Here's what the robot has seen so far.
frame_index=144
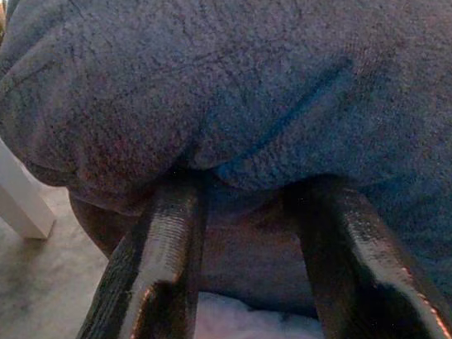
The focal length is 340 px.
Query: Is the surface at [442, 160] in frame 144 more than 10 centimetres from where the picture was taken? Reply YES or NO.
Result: NO
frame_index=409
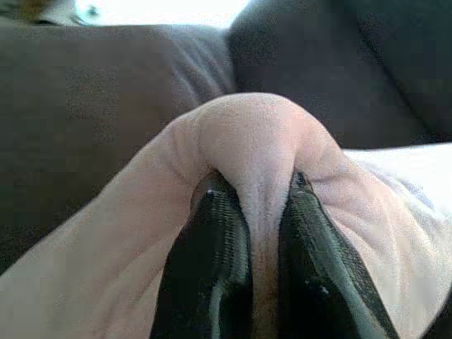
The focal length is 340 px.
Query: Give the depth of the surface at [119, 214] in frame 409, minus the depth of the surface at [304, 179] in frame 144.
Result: 2.5 centimetres
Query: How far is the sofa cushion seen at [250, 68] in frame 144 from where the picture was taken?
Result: 6.9 centimetres
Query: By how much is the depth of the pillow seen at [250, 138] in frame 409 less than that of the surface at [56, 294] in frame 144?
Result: 49.3 centimetres
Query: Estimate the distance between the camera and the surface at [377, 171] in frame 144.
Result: 8.4 centimetres
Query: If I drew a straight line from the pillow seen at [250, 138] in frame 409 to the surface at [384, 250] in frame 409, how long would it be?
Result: 7.2 centimetres
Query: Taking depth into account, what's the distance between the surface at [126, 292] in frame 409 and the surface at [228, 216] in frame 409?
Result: 5.4 centimetres
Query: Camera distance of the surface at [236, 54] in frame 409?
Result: 54.8 centimetres
